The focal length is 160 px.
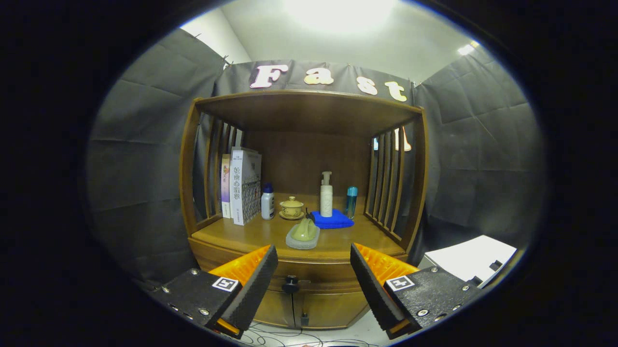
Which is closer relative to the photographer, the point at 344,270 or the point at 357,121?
the point at 344,270

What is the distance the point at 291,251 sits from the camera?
30.8cm

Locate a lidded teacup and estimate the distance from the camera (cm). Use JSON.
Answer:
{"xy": [291, 207], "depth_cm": 49.6}

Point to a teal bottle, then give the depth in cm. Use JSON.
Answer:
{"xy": [351, 201], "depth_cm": 52.9}

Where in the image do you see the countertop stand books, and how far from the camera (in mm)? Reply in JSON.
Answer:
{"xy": [244, 185], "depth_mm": 421}

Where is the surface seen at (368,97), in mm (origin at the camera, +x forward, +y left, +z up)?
(262, -109, 190)

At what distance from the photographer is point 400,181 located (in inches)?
14.59

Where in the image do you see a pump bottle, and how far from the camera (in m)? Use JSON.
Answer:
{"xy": [326, 194], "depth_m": 0.538}

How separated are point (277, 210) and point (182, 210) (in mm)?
380

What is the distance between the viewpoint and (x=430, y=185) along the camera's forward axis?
2.917 feet

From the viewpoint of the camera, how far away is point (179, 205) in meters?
0.683

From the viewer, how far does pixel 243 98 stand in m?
0.272

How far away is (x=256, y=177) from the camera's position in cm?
51.6

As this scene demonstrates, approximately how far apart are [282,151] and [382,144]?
37.9 centimetres

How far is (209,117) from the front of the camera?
2.758 ft

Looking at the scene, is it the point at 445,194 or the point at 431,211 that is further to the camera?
the point at 431,211

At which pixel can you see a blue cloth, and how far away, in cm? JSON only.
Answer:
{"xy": [332, 219], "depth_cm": 49.0}

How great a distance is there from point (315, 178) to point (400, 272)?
0.553 m

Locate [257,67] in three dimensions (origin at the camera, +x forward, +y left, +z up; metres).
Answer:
(0.974, 0.493, 1.141)

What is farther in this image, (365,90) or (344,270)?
(365,90)

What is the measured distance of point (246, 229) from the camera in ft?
1.308

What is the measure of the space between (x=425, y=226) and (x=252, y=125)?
1244 mm

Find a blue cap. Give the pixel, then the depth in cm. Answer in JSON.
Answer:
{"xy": [268, 188], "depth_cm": 49.2}
